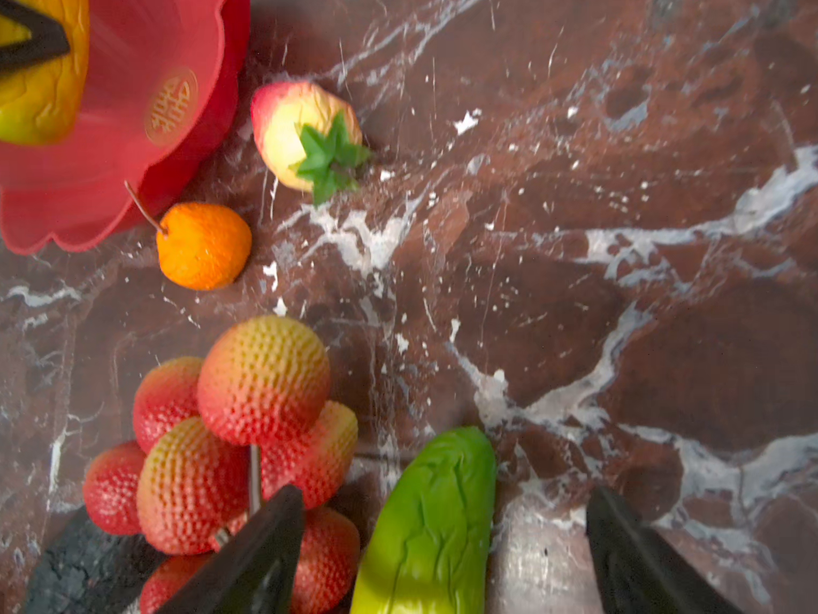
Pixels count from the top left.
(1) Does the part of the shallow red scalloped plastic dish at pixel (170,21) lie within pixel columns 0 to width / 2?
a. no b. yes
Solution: b
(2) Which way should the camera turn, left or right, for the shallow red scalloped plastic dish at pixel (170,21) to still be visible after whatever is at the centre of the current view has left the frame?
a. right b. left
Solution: b
